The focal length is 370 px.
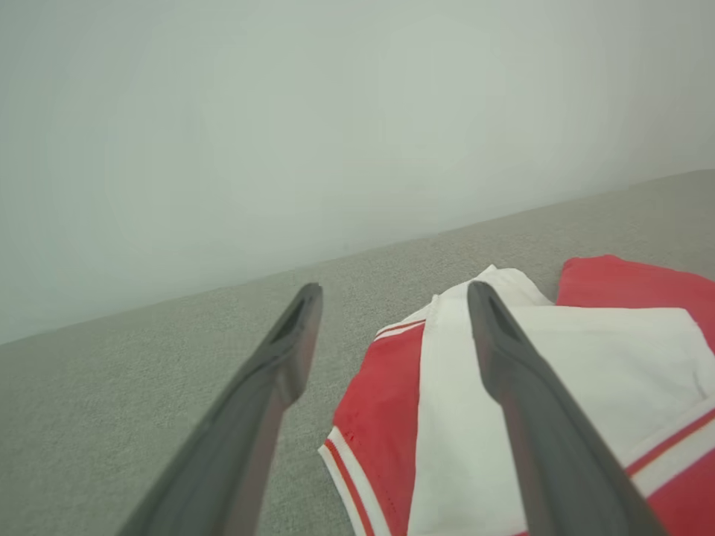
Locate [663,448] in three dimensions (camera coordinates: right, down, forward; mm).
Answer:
(128, 76, 131)

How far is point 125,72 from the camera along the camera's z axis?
40.2 cm

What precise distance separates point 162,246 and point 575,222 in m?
0.50

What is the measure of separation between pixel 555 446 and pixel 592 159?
2.264 feet

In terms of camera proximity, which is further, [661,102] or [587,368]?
[661,102]

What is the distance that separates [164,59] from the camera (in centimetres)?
40.5

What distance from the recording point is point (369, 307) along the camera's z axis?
279 millimetres

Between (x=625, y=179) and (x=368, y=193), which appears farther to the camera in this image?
(x=625, y=179)

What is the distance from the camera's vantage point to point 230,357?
25.4cm

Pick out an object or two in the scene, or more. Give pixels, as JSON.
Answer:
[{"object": "garment", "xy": [584, 386]}]

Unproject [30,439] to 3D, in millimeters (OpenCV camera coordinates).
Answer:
(-199, 105, 221)

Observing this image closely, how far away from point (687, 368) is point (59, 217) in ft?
1.97

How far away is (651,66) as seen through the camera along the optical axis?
1.757 feet

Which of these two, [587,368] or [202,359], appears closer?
[587,368]

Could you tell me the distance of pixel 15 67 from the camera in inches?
14.88

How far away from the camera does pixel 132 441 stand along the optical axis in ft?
0.69

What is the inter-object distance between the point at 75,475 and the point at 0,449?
2.67 inches

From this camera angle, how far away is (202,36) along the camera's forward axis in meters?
0.40
